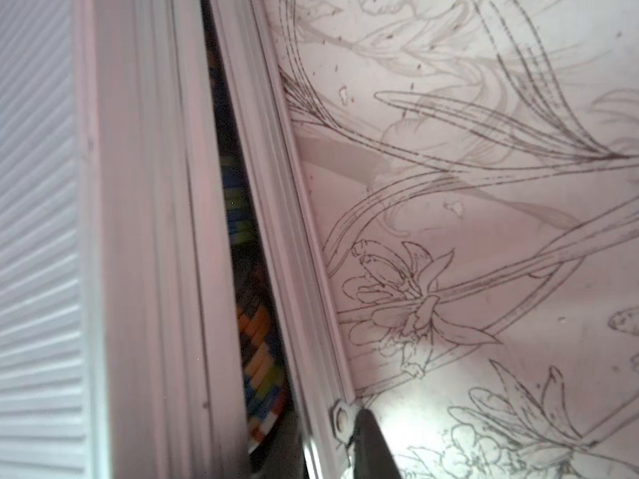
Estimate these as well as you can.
Query: How far from the camera would you say the spot at pixel (526, 401) is?
Options: 219 millimetres | 107 millimetres | 450 millimetres | 52 millimetres
Result: 107 millimetres
Query: What distance separates the spot at pixel (193, 93) from the camera?
Options: 188 millimetres | 94 millimetres | 133 millimetres | 265 millimetres
Result: 94 millimetres
Query: How distant is the spot at pixel (179, 467) from the spot at pixel (302, 101)?
Options: 65 millimetres | 116 millimetres
Result: 116 millimetres
Query: Depth of the spot at pixel (20, 408) from the viewer?
Options: 141 millimetres | 91 millimetres
Result: 91 millimetres
Query: Of the two, the spot at pixel (302, 101) and the spot at pixel (555, 377), which one is farther back?
Options: the spot at pixel (302, 101) | the spot at pixel (555, 377)
Result: the spot at pixel (302, 101)
